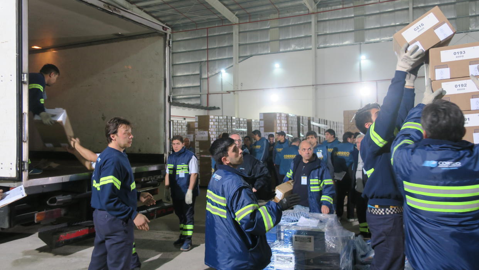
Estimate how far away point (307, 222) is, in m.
3.240
